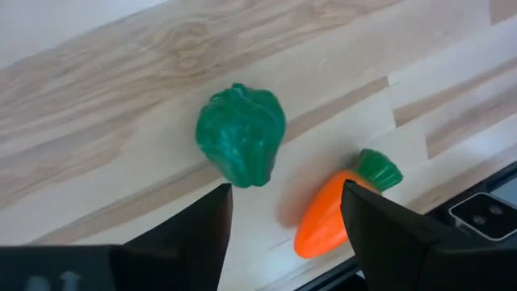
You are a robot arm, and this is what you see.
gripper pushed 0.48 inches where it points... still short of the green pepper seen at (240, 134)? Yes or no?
yes

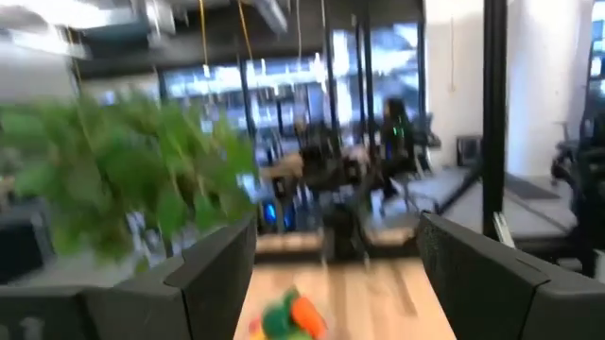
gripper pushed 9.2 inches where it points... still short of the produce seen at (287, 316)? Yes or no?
yes

